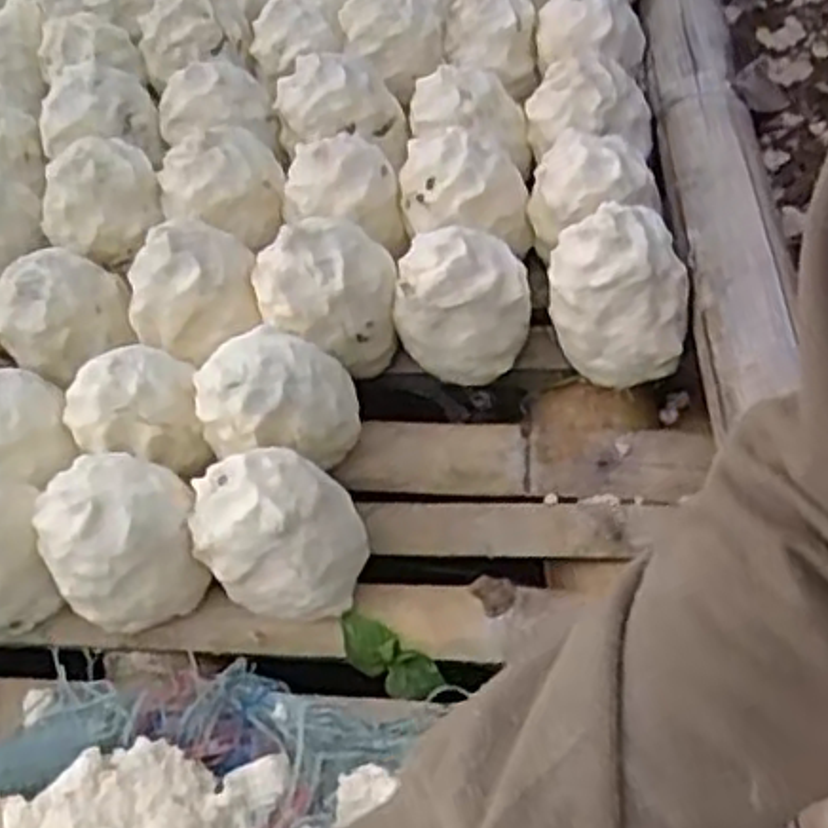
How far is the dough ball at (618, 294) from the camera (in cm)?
66.3
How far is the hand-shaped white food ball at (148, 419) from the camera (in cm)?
64.7
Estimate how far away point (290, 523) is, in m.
0.572
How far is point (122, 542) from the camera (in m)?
0.563
